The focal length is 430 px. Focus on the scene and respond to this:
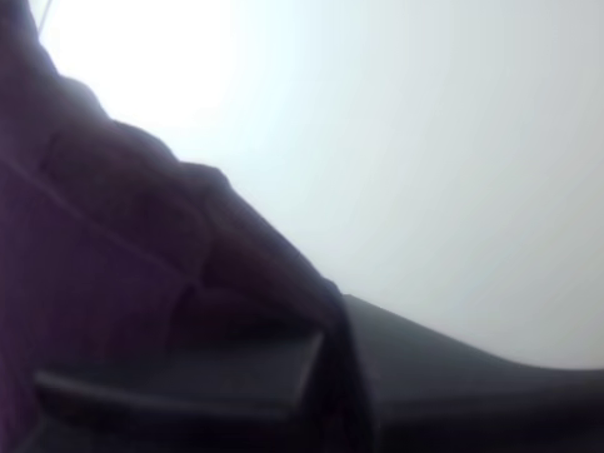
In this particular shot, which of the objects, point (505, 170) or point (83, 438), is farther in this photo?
point (505, 170)

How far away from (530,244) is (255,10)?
2.009 feet

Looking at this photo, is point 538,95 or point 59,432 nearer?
point 59,432

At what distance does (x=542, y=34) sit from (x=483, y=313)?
445 mm

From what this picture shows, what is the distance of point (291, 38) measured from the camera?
0.682 meters

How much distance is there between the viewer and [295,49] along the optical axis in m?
0.682

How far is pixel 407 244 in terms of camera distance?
657 millimetres

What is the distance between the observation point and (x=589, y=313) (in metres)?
0.557

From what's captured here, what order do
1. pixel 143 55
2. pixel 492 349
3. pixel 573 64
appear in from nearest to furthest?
pixel 573 64
pixel 492 349
pixel 143 55

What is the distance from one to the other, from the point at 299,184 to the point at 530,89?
1.315 ft

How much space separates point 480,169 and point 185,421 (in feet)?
2.065

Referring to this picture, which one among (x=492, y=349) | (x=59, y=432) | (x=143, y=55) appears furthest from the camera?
(x=143, y=55)

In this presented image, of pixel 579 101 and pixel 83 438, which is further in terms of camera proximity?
pixel 579 101

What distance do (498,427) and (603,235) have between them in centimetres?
65.8

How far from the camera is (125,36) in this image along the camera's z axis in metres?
0.836

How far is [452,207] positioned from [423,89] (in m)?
0.185

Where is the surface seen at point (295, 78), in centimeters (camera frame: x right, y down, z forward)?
(-1.3, -24.7, 68.9)

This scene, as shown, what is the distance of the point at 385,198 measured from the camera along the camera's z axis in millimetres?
659

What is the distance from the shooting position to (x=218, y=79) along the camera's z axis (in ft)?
2.458

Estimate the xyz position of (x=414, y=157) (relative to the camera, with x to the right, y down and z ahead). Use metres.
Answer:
(0.171, -0.105, 0.632)

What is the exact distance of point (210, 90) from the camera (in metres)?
0.758

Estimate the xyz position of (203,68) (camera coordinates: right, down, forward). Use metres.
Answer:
(-0.191, -0.295, 0.759)

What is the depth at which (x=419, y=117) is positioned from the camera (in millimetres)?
620
